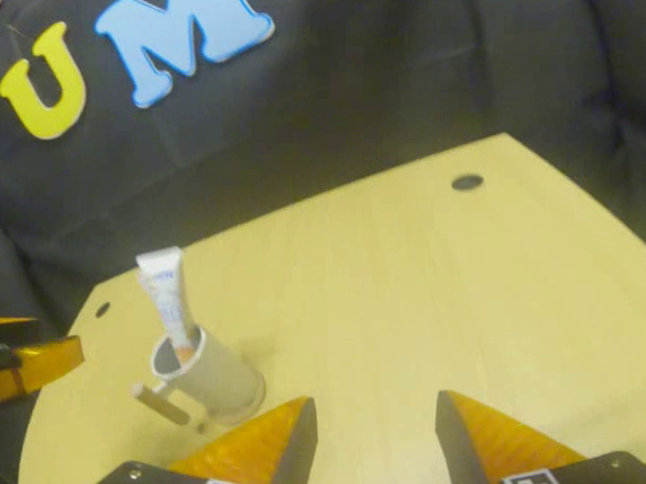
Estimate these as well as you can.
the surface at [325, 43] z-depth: 0.55 metres
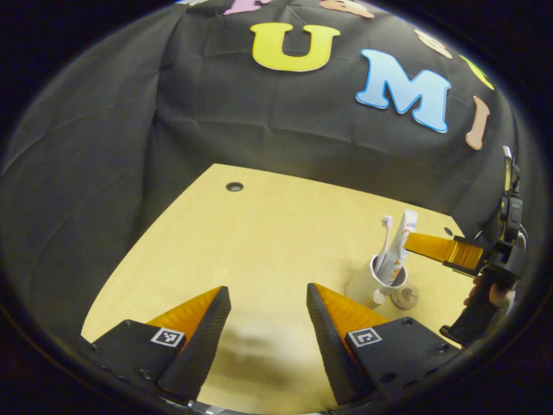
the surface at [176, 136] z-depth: 0.77 metres
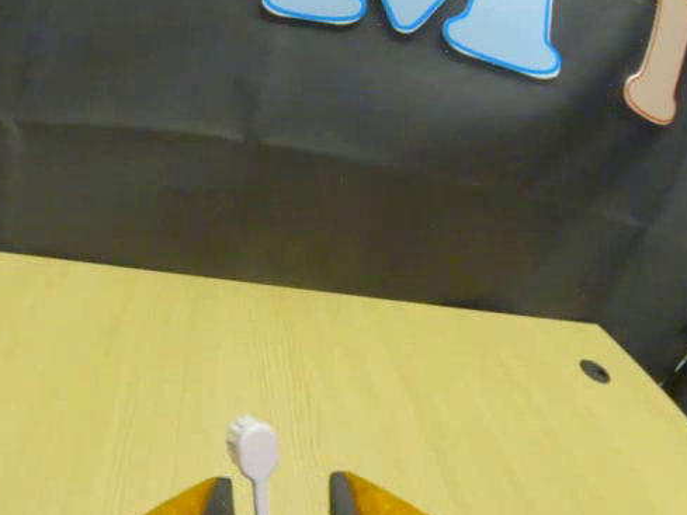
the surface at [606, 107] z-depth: 0.54 metres
